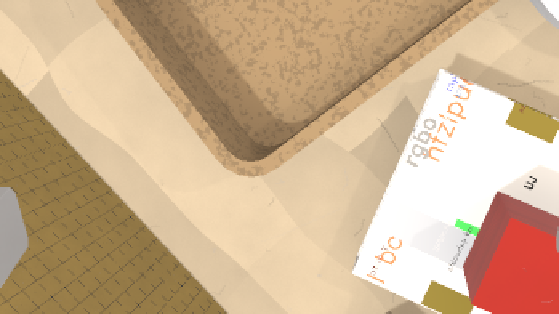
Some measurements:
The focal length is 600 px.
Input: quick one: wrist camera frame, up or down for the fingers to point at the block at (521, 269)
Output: down
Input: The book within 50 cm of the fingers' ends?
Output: Yes
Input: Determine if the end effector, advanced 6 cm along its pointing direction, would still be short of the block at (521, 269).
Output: Yes
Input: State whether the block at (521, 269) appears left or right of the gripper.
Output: right
